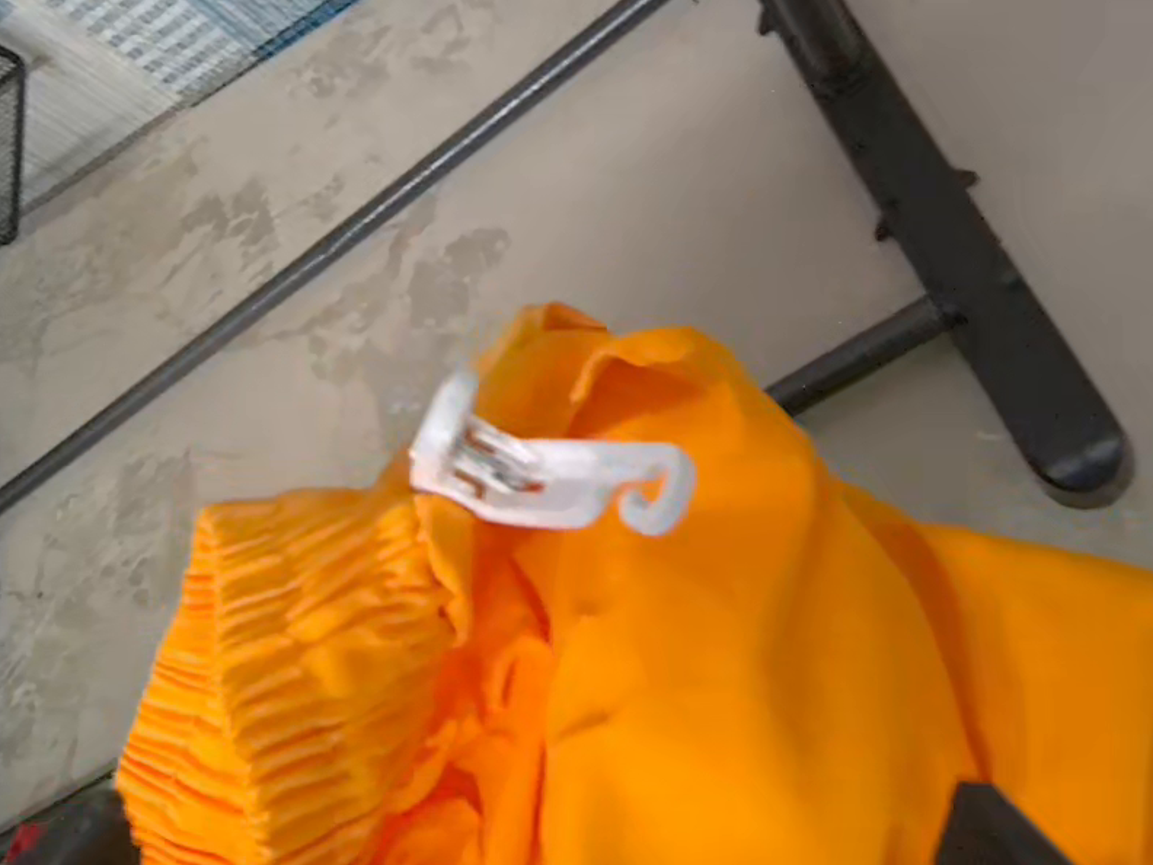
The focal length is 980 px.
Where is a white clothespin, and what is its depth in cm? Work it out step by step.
Position in the image: (524, 481)
Opposite edges: (420, 424), (681, 518)
Span in the image = √((681 − 420)² + (518 − 424)²) = 277 px
Physical span ≈ 4.8 cm
Depth = focal length × physical span / span in the image = 980 × 4.8 / 277 = 17.0 cm
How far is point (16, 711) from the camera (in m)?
0.55
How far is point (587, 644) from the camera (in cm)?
17.7
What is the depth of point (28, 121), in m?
0.67
